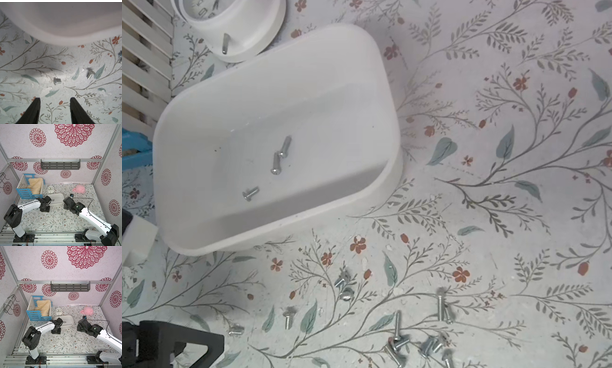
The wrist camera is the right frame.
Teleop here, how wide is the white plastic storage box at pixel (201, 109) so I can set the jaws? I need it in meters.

0.171 m

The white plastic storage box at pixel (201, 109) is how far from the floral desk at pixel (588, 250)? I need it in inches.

15.8 in

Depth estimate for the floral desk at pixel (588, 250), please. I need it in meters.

0.269 m

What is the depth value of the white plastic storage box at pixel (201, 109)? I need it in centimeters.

33.2 cm

